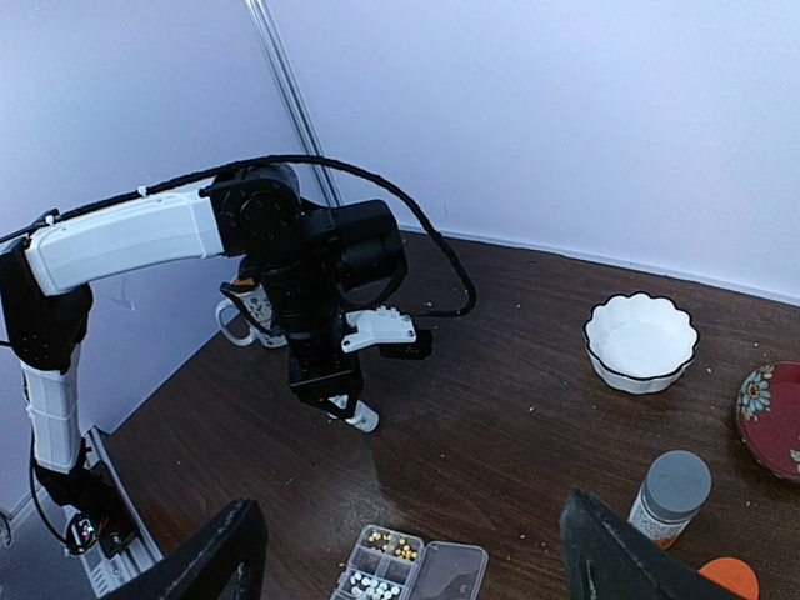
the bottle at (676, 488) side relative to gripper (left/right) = right
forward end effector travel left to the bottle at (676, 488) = 0.102 m
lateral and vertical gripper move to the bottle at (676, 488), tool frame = 0.191 m to the right; 0.133 m down
